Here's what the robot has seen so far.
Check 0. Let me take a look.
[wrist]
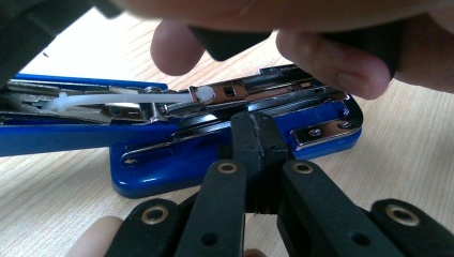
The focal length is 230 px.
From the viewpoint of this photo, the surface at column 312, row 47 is 3 inches away.
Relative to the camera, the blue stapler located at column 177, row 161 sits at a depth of 4 inches.
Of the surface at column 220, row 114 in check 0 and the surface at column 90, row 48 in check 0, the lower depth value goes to the surface at column 220, row 114 in check 0.
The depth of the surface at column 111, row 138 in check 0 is 3 inches.
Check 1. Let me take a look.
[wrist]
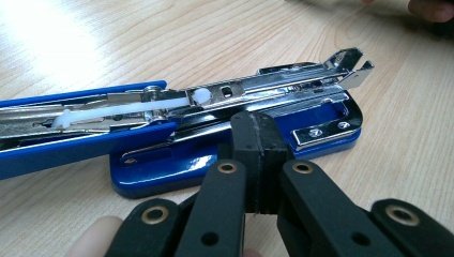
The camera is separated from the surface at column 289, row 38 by 7 inches.
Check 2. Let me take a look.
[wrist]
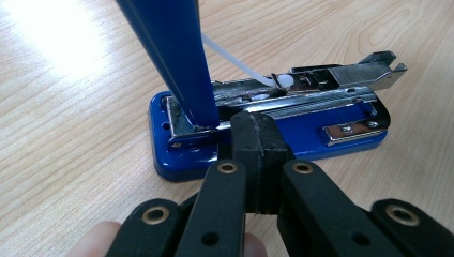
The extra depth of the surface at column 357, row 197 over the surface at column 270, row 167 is 2 inches.
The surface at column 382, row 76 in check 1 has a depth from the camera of 7 inches.
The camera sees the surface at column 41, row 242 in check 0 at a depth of 4 inches.
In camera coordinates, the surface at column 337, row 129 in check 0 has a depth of 5 inches.
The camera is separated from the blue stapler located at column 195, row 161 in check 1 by 4 inches.
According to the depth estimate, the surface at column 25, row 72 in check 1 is 5 inches from the camera.
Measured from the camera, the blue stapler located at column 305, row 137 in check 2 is 5 inches away.
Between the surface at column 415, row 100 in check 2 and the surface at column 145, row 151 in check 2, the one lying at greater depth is the surface at column 415, row 100 in check 2.
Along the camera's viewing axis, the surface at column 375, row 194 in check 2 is 5 inches out.
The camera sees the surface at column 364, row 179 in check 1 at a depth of 5 inches.
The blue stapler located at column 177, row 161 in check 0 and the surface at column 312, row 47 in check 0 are 3 inches apart.
